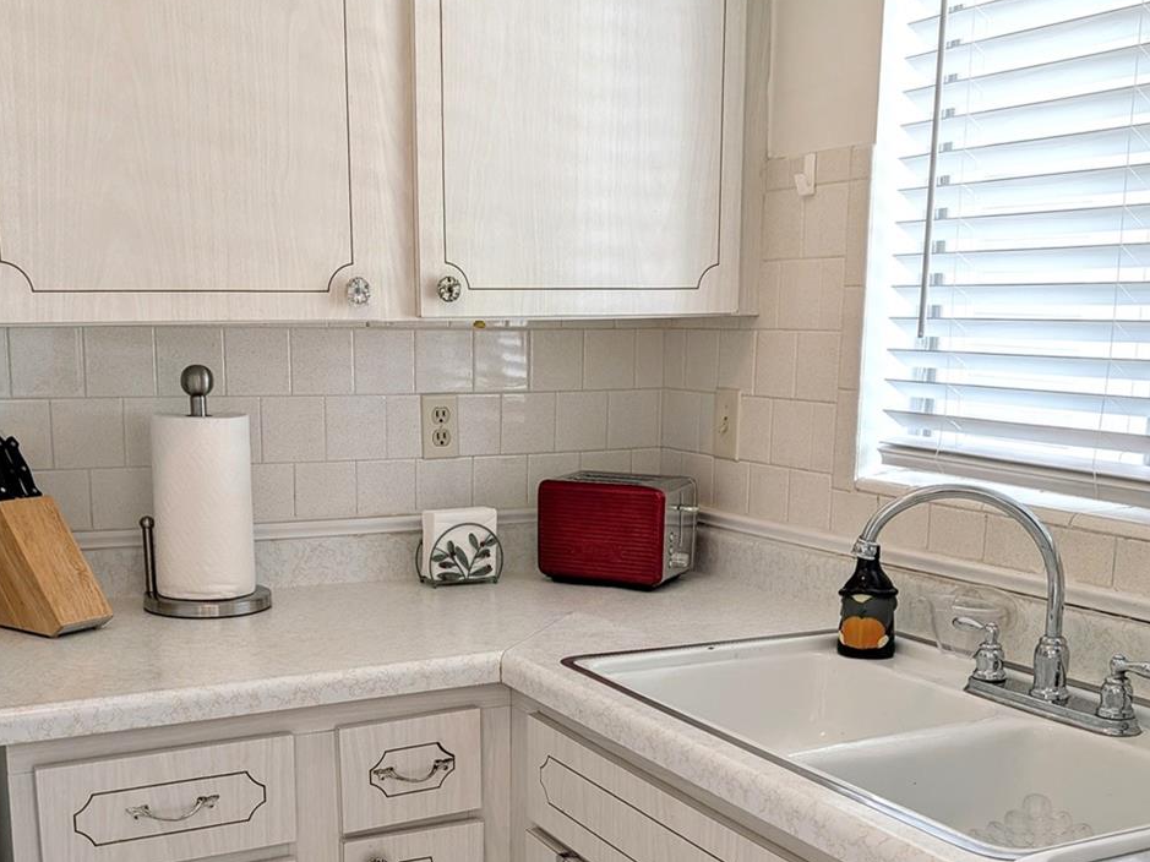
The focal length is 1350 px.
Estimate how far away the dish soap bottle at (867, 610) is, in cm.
187.5
